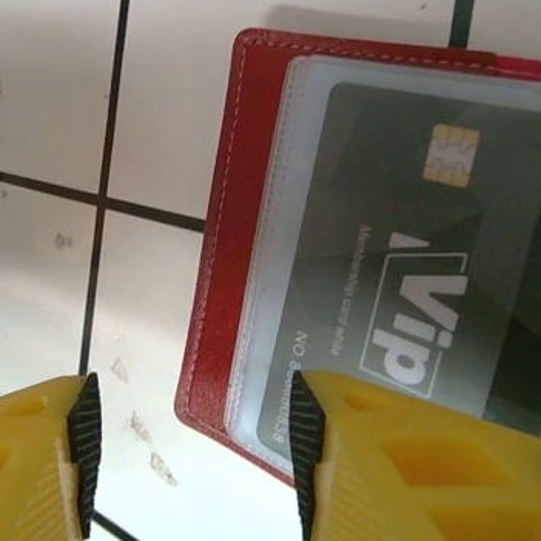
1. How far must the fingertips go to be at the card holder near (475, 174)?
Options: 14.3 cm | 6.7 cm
6.7 cm
